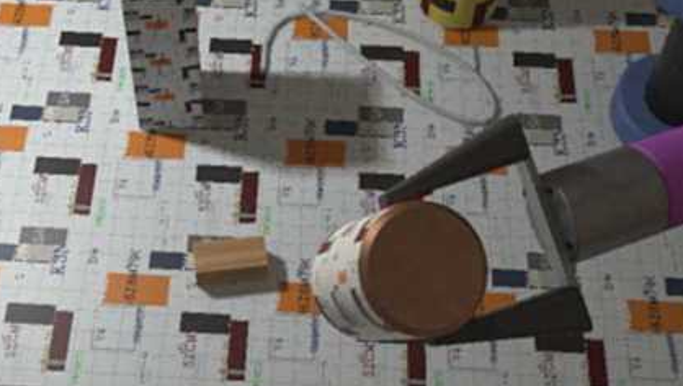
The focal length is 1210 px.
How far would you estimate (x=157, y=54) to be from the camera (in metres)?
1.062

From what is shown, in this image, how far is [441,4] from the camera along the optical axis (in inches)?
47.72

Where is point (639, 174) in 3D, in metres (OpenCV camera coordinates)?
(0.177, -0.012, 0.734)

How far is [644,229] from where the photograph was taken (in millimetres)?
739

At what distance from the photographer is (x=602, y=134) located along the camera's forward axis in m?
1.185

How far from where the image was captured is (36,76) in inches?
46.68

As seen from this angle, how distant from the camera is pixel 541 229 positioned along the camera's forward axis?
2.443 ft

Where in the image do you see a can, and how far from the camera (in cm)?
(401, 273), 65.6 cm

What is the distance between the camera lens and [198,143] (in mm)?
1155

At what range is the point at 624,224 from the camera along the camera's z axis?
72.9 centimetres

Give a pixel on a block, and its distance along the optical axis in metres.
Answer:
[231,260], 1.062 metres

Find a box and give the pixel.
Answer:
(162, 30)

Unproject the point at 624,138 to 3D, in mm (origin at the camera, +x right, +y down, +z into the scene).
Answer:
(268, -53, 1168)
